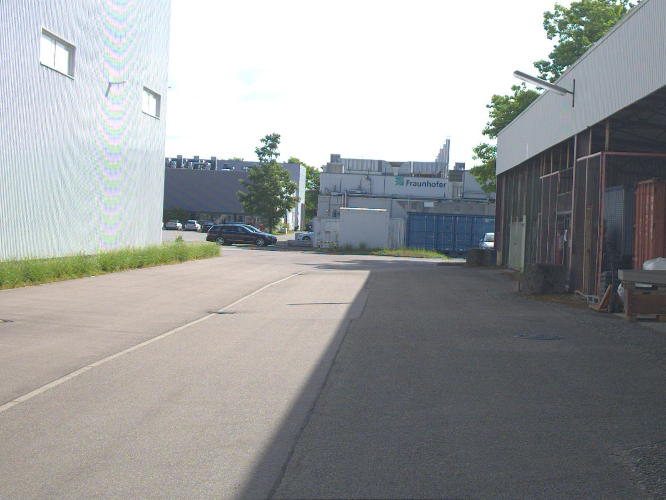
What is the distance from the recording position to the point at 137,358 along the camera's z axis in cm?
1621

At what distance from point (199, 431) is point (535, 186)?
43020 mm

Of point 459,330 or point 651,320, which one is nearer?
point 459,330

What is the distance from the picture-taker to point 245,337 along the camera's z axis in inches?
777

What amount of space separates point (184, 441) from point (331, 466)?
1443 millimetres

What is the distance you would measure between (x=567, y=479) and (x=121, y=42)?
4176 cm

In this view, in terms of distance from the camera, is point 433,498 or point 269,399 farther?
point 269,399

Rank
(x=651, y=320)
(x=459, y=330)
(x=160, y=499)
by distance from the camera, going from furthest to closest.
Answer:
(x=651, y=320) > (x=459, y=330) > (x=160, y=499)

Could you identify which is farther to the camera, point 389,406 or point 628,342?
point 628,342

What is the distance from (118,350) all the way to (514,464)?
879 centimetres

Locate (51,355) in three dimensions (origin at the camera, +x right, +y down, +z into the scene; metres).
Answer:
(-3.15, 1.17, 16.00)

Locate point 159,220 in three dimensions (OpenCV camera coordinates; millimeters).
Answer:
(-7040, -1201, 57910)

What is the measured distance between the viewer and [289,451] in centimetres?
978

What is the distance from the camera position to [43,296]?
86.8ft

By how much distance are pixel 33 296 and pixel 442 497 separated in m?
18.9

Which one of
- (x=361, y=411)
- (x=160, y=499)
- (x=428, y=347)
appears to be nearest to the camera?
(x=160, y=499)

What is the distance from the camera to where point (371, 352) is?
17.2m

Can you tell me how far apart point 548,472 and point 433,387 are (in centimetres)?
470

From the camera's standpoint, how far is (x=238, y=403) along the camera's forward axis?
12.4 m

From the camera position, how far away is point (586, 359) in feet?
56.0

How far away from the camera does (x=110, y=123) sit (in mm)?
47590

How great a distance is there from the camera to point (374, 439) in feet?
33.9

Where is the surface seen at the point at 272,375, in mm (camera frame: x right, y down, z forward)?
(-620, 1268, 14539)
